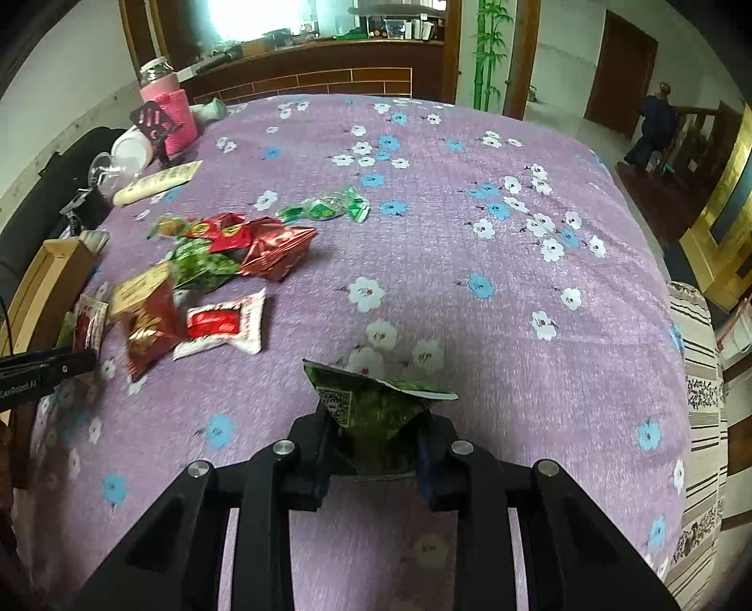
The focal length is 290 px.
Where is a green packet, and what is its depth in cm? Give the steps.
Position in the image: (366, 406)
Edges: (368, 437), (380, 379)
Apparent span = sqrt((380 - 368)**2 + (437 - 379)**2) = 59 px
Physical span ~ 1.9 cm
Depth = focal length * physical span / apparent span = 290 * 1.9 / 59 = 9.3 cm
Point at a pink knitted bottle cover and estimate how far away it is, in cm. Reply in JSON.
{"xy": [178, 109], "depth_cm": 29.3}
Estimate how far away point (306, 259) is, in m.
0.196
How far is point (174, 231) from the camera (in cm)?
21.3
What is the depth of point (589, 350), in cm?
14.7
